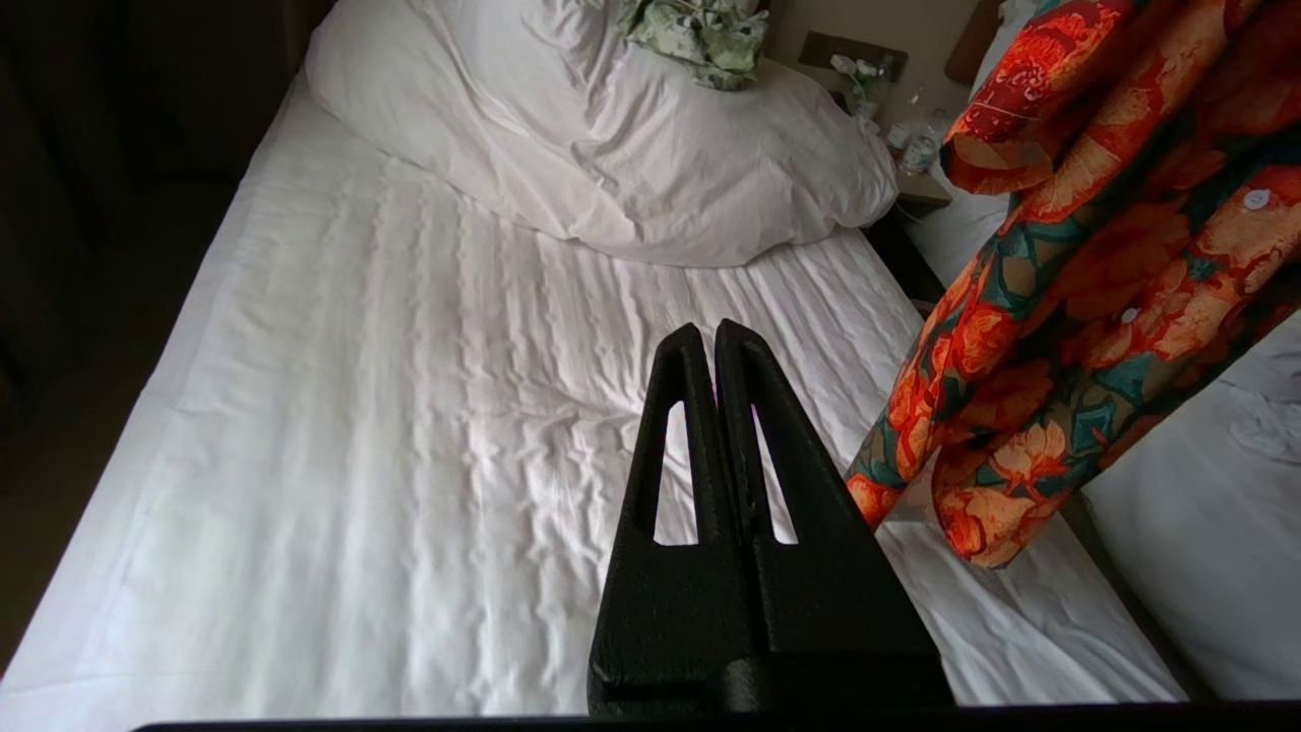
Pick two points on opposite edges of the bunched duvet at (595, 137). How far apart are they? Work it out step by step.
True span ≈ 32.6 cm
Edges: (558, 237), (631, 44)
Apparent span = √((631 − 558)² + (237 − 44)²) = 206 px
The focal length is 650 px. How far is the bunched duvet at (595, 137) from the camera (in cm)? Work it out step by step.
Depth = focal length × true span ÷ apparent span = 650 × 32.6 ÷ 206 = 102.9 cm
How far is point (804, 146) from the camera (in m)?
1.162
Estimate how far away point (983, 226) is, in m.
1.708
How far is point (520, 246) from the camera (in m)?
1.080
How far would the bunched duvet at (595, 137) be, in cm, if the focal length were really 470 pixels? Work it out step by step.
Depth = focal length × true span ÷ apparent span = 470 × 32.6 ÷ 206 = 74.4 cm
